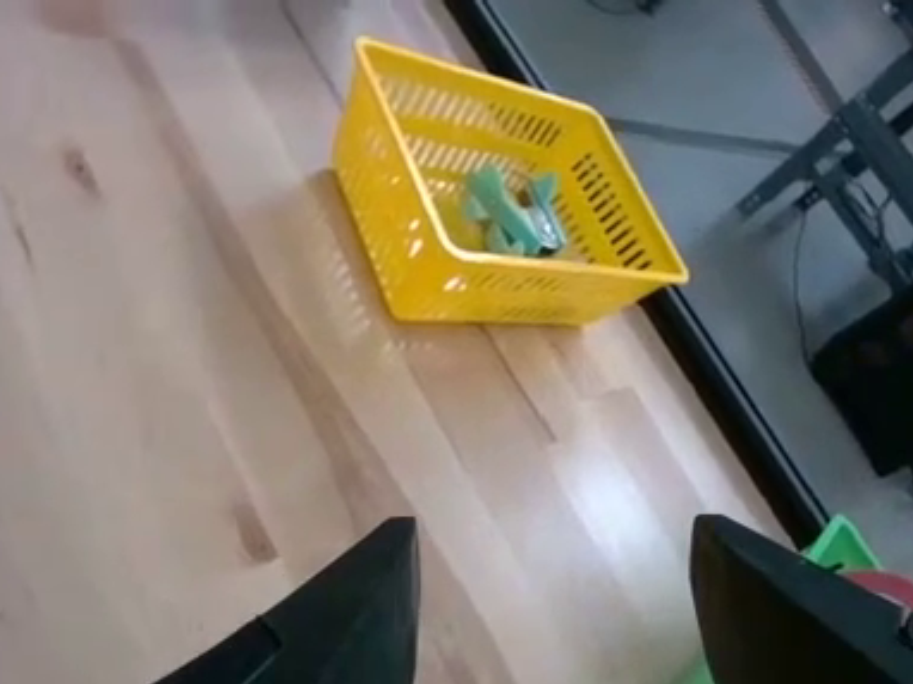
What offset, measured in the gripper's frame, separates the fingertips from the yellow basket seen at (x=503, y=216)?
Left 0.9 cm, up 1.9 cm, forward 29.1 cm
